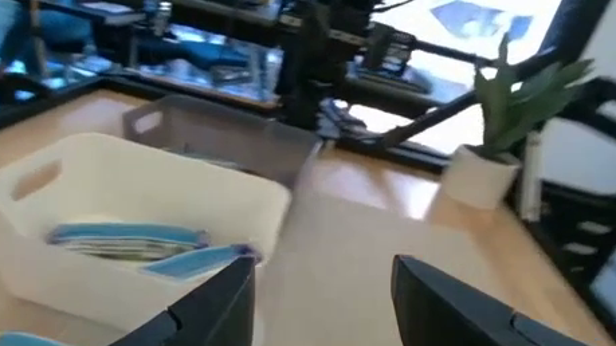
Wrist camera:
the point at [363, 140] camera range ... 30.8 inches
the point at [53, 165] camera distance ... 14.7 inches
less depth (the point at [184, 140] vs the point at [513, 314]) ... the point at [513, 314]
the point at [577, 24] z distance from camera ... 26.1 inches
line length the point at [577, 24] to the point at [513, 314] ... 28.6 inches
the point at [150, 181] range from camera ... 15.4 inches
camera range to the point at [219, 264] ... 13.9 inches
